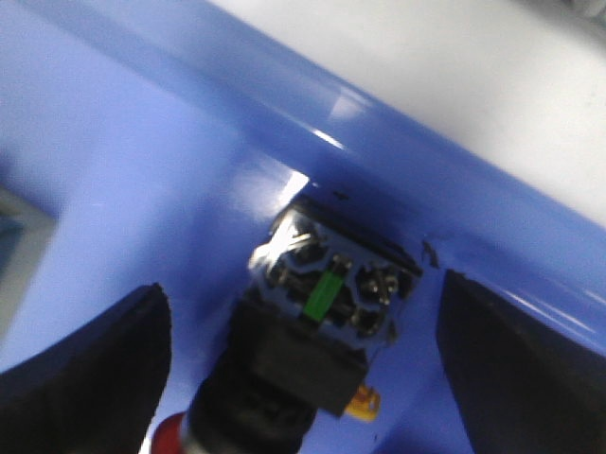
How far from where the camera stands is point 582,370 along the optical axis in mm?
73

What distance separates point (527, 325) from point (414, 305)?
0.047 metres

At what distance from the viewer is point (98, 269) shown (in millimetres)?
142

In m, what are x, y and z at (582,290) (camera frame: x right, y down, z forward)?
(0.063, 0.019, 0.105)

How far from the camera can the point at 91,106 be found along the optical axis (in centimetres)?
13.7

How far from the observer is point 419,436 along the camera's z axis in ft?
0.455

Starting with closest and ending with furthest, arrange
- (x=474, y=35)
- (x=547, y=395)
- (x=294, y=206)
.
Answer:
(x=547, y=395) < (x=294, y=206) < (x=474, y=35)

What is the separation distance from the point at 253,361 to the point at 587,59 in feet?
0.384

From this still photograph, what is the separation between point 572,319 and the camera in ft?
0.420

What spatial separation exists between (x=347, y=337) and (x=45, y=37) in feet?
0.395

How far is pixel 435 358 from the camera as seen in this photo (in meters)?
0.135

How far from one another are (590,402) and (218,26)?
98mm

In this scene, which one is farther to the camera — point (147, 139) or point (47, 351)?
point (147, 139)

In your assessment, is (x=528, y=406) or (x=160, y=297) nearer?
(x=528, y=406)

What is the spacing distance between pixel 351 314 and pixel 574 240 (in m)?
0.051

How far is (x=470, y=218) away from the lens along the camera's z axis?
10.4 centimetres

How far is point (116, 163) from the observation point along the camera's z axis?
0.138m

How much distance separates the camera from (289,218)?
10.5 centimetres

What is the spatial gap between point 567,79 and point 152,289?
121 millimetres

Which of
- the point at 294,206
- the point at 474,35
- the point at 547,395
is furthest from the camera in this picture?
the point at 474,35

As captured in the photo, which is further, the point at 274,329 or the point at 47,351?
the point at 274,329

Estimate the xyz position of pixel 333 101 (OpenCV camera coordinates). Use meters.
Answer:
(0.007, -0.023, 0.102)

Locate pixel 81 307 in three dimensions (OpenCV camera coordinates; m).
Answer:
(-0.069, 0.031, 0.145)
